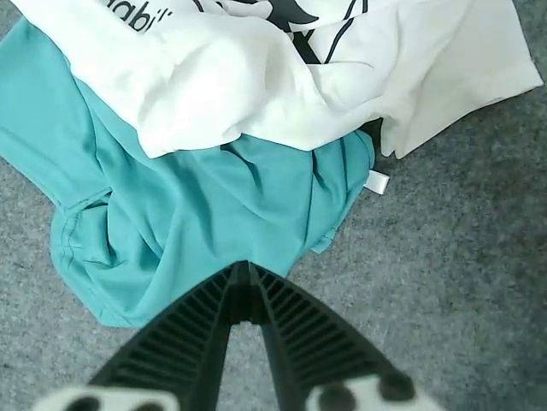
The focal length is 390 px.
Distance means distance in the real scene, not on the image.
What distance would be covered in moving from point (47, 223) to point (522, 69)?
304 millimetres

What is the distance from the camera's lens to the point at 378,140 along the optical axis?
0.229m

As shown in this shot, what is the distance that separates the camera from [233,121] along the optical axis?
194mm

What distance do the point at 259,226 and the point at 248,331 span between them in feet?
0.255

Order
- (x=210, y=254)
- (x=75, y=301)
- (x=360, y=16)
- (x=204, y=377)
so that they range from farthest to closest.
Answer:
1. (x=75, y=301)
2. (x=210, y=254)
3. (x=360, y=16)
4. (x=204, y=377)

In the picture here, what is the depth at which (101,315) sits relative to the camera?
0.875 feet

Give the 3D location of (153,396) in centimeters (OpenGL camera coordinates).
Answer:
(-2.2, -3.5, -7.3)

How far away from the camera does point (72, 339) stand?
0.275m

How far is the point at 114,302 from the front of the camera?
0.257 metres

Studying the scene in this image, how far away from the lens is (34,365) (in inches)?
11.14

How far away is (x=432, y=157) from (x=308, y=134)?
0.078 metres

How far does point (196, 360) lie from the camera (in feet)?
0.286

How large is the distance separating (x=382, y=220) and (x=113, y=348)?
0.205m

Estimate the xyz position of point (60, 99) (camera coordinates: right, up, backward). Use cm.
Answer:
(-13.7, 7.0, -25.0)

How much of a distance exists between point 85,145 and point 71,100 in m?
0.030

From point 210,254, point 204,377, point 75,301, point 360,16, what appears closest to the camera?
point 204,377

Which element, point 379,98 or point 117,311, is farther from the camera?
point 117,311

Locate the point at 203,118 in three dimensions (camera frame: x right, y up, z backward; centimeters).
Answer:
(-3.4, 4.5, -19.4)

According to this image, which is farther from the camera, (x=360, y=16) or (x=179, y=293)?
(x=179, y=293)

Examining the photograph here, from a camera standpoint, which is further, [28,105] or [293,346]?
[28,105]

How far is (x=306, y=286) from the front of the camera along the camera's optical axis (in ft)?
0.825

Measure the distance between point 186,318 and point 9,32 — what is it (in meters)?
0.258

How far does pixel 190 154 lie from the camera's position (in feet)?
0.761
